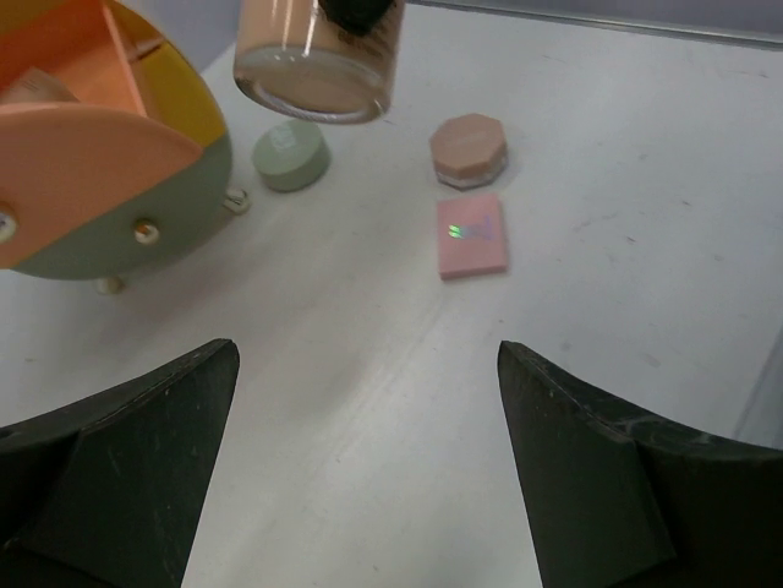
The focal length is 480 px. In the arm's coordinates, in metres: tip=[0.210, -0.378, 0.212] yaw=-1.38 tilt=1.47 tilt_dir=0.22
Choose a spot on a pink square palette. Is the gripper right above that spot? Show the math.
Pink square palette: pixel (472, 237)
Spot straight below the gripper: (451, 487)
Gap right in the image: about 0.034 m
Gap up in the image: about 0.187 m
Image right, in the arm's axes = (cos(yaw), sin(yaw)) = (cos(-1.38), sin(-1.38)) = (0.190, -0.982)
Image up, in the arm's axes = (-sin(yaw), cos(yaw)) = (0.982, 0.190)
Move = gap right * image right + gap up * image up = 0.034 * (0.190, -0.982) + 0.187 * (0.982, 0.190) = (0.190, 0.002) m
Goal = tip + move = (0.210, -0.378) + (0.190, 0.002) = (0.400, -0.376) m
Length of the move = sqrt(0.190^2 + 0.002^2) = 0.190 m
Lined up (within 0.02 m)? 0.190 >= 0.02, so no
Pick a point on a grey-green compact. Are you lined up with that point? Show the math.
Grey-green compact: pixel (291, 153)
Spot straight below the gripper: (451, 487)
Gap right in the image: about -0.128 m
Gap up in the image: about 0.309 m
Image right, in the arm's axes = (cos(yaw), sin(yaw)) = (cos(-1.38), sin(-1.38)) = (0.190, -0.982)
Image up, in the arm's axes = (-sin(yaw), cos(yaw)) = (0.982, 0.190)
Move = gap right * image right + gap up * image up = -0.128 * (0.190, -0.982) + 0.309 * (0.982, 0.190) = (0.279, 0.184) m
Goal = tip + move = (0.210, -0.378) + (0.279, 0.184) = (0.489, -0.194) m
Length of the move = sqrt(0.279^2 + 0.184^2) = 0.334 m
Lined up (within 0.02 m)? 0.334 >= 0.02, so no
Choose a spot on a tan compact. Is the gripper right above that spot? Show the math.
Tan compact: pixel (466, 151)
Spot straight below the gripper: (451, 487)
Gap right in the image: about 0.038 m
Gap up in the image: about 0.261 m
Image right, in the arm's axes = (cos(yaw), sin(yaw)) = (cos(-1.38), sin(-1.38)) = (0.190, -0.982)
Image up, in the arm's axes = (-sin(yaw), cos(yaw)) = (0.982, 0.190)
Move = gap right * image right + gap up * image up = 0.038 * (0.190, -0.982) + 0.261 * (0.982, 0.190) = (0.264, 0.012) m
Goal = tip + move = (0.210, -0.378) + (0.264, 0.012) = (0.474, -0.366) m
Length of the move = sqrt(0.264^2 + 0.012^2) = 0.264 m
Lined up (within 0.02 m)? 0.264 >= 0.02, so no
